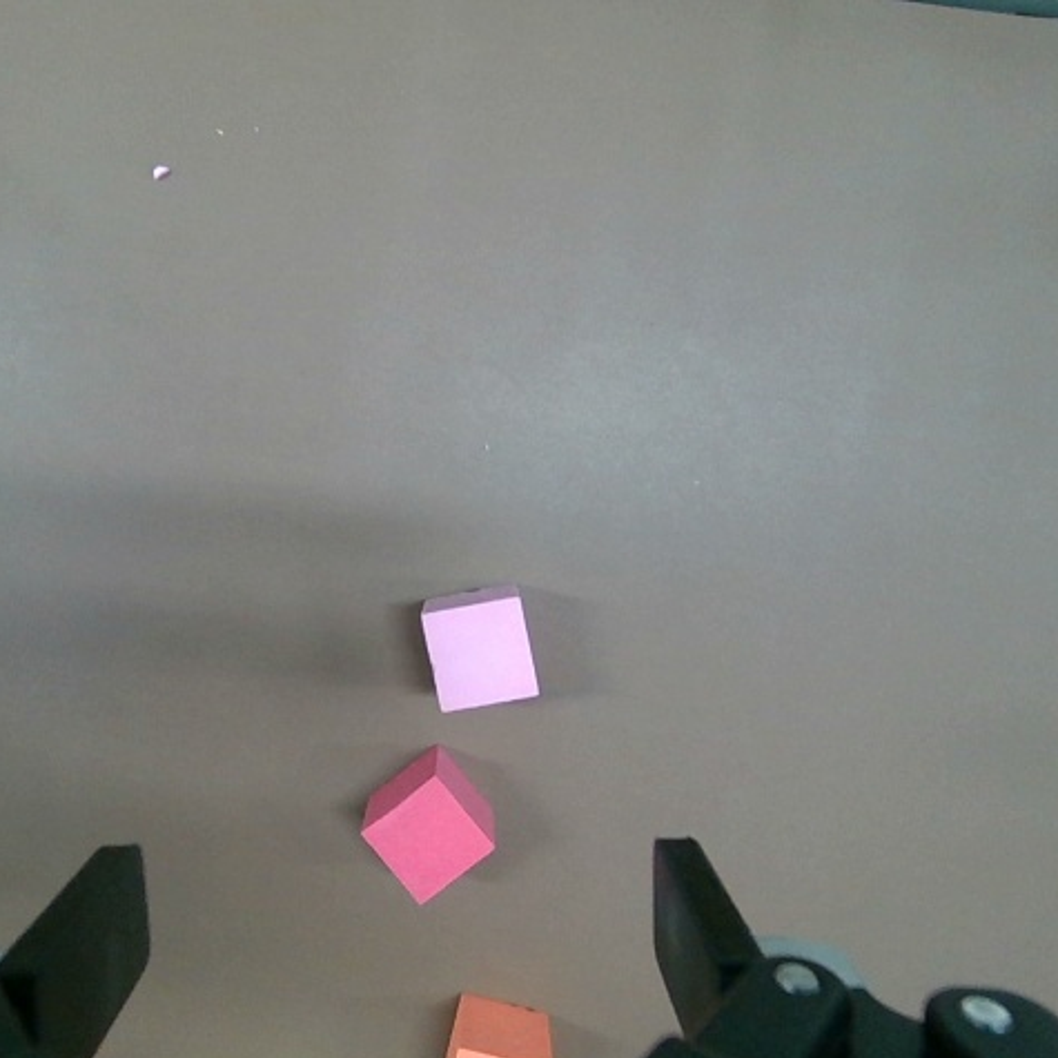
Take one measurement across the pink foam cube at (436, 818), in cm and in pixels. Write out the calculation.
Actual span: about 6.9 cm
Edge pixels: (385, 860), (473, 789)
Span in the image = sqrt((473 - 385)^2 + (860 - 789)^2) = 113 px
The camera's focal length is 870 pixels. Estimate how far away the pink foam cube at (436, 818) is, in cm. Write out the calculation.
Distance = focal length * actual span / span in the image = 870 * 6.9 / 113 = 53.1 cm
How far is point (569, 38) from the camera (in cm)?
52.7
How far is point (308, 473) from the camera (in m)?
0.559
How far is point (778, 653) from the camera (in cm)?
56.1
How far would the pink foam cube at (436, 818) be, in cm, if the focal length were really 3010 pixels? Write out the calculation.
Distance = focal length * actual span / span in the image = 3010 * 6.9 / 113 = 183.8 cm
